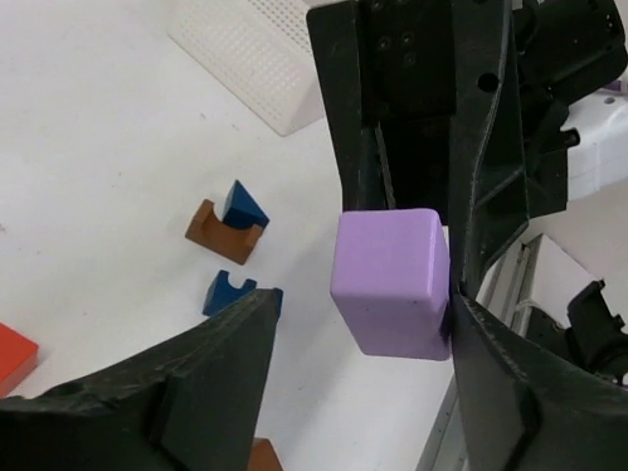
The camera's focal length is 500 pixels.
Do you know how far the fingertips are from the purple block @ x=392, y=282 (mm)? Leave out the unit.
18
